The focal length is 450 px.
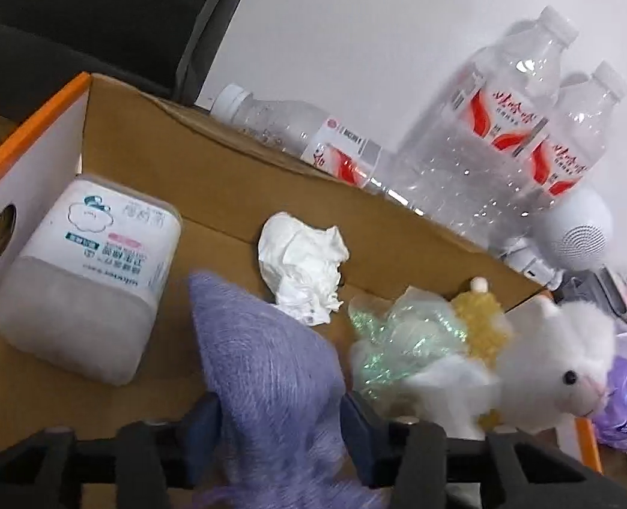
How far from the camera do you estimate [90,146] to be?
22.0 cm

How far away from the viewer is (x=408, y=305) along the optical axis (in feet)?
0.728

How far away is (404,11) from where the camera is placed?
0.300 metres

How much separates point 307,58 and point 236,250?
0.177 metres

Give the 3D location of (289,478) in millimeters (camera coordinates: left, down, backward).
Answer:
(8, 83, -153)

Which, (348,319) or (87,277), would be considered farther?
(348,319)

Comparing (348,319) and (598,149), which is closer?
(348,319)

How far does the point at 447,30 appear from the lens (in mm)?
306

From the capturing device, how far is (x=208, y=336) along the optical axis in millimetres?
161

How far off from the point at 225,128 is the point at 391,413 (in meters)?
0.165

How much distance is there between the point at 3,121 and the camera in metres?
0.239

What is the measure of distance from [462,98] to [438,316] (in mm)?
180

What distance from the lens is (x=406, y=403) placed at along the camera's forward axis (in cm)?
19.9

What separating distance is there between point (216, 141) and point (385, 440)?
0.175m

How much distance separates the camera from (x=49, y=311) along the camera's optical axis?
0.146m

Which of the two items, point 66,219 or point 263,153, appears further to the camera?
point 263,153

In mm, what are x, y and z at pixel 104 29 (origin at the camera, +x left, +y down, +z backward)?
(113, -129, -209)
